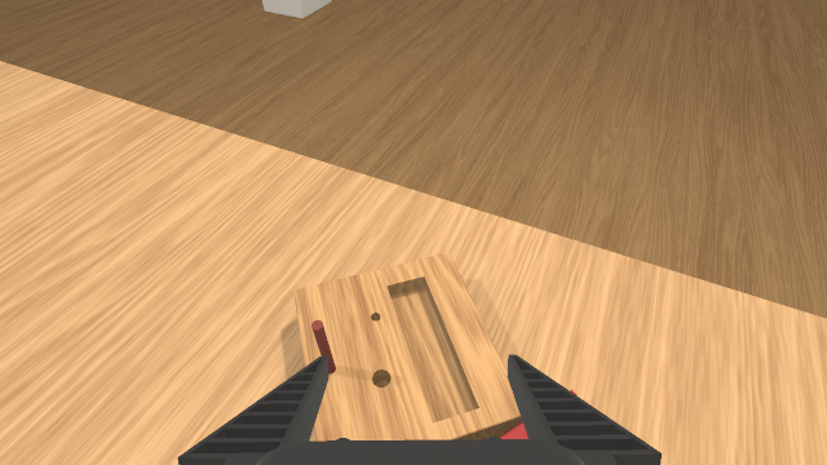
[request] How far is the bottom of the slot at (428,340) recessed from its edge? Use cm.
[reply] 1.1 centimeters
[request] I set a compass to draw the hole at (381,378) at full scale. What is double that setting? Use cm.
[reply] 1.0 centimeters
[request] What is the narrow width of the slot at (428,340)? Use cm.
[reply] 2.5 centimeters
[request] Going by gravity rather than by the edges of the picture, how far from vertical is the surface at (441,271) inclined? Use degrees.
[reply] 90°
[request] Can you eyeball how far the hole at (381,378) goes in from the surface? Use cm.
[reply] 1.4 centimeters
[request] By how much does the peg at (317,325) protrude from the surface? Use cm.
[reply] 4.4 centimeters
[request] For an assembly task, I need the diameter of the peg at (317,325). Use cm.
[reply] 0.5 centimeters
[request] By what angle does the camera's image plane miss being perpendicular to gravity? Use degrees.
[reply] 44°
